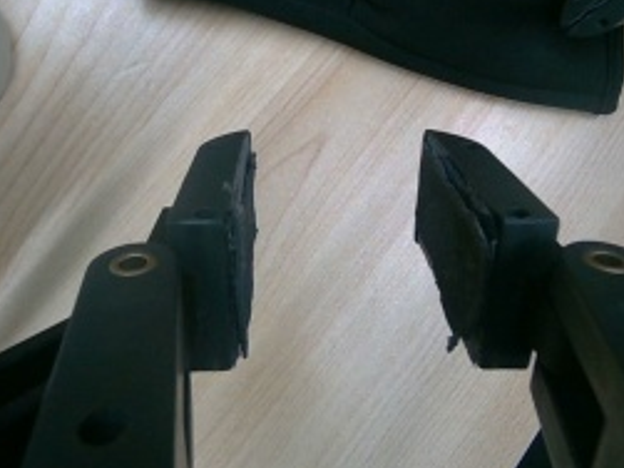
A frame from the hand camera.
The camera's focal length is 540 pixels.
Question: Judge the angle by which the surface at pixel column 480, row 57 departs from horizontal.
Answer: 22 degrees

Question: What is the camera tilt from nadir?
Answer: 10 degrees

